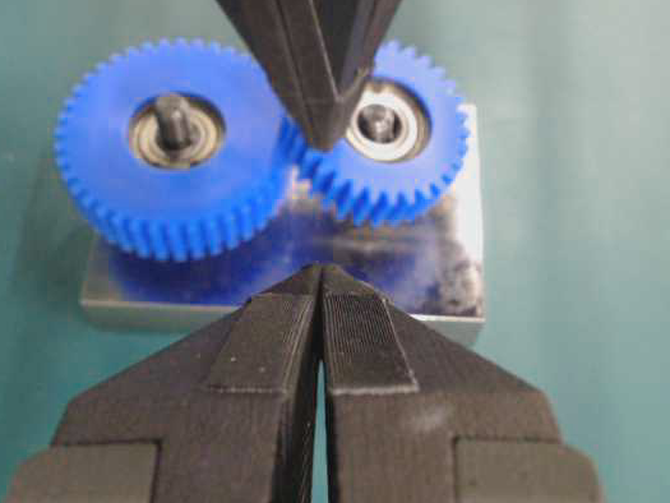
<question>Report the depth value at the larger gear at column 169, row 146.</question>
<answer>approx. 0.260 m</answer>
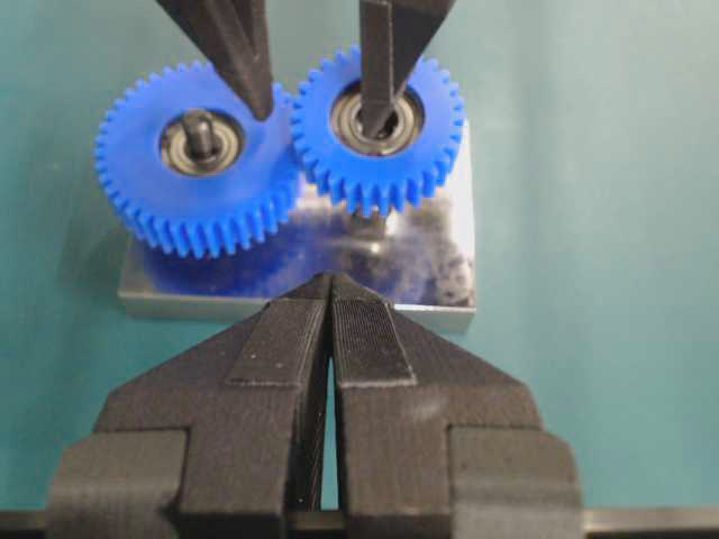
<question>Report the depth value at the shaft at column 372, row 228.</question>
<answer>approx. 0.290 m</answer>
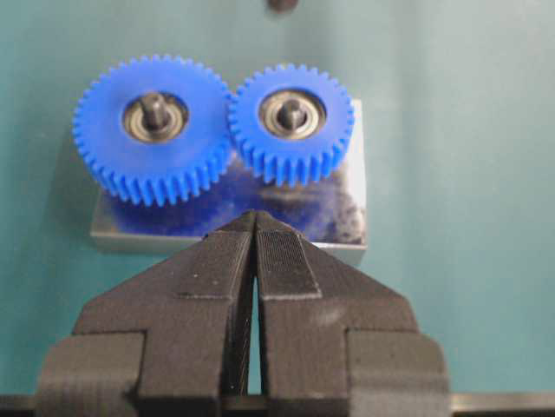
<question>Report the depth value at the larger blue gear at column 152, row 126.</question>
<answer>approx. 0.256 m</answer>
